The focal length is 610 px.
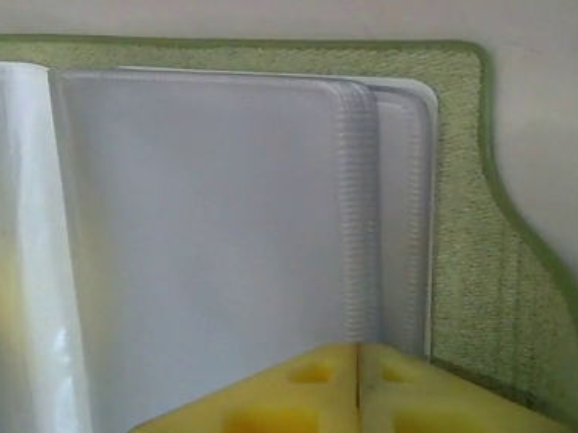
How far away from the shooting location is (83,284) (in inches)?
5.48

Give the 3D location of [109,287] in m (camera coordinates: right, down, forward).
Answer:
(-0.037, 0.015, 0.134)

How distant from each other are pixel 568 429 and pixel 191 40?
83 mm

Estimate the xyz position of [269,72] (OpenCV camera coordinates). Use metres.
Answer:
(-0.003, -0.024, 0.099)

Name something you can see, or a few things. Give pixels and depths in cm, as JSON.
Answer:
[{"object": "sleeve leaves", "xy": [214, 220], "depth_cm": 11.1}]

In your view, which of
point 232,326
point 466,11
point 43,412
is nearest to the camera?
point 466,11

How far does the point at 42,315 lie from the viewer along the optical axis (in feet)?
0.465

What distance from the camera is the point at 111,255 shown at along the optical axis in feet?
0.426

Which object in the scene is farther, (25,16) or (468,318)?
(25,16)

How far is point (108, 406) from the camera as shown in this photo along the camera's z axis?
14.8cm

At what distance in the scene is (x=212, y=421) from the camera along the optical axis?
0.072 metres

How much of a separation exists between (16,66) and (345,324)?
0.272 ft

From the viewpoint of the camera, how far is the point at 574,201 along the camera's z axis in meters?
0.079

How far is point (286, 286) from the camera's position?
10.6 cm

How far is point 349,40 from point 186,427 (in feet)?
0.188

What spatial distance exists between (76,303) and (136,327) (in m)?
0.019

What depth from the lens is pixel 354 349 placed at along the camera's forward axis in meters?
0.089

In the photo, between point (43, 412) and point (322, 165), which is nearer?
point (322, 165)
